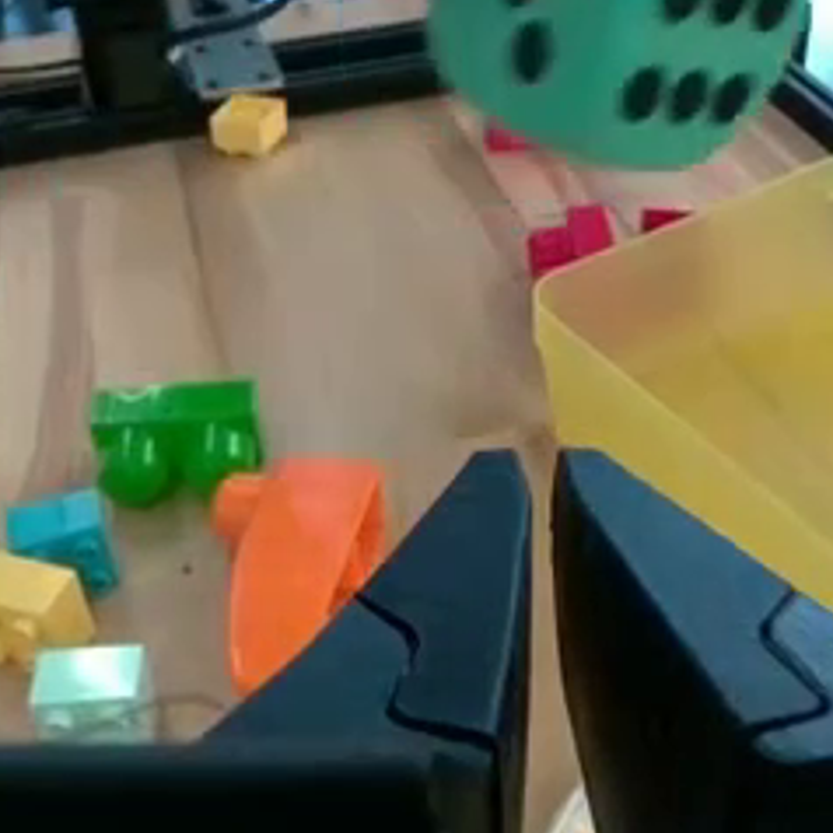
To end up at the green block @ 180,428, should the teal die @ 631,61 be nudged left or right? left
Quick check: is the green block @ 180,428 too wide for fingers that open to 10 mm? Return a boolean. true
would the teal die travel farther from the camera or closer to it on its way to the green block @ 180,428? farther
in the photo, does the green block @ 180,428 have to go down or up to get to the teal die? up
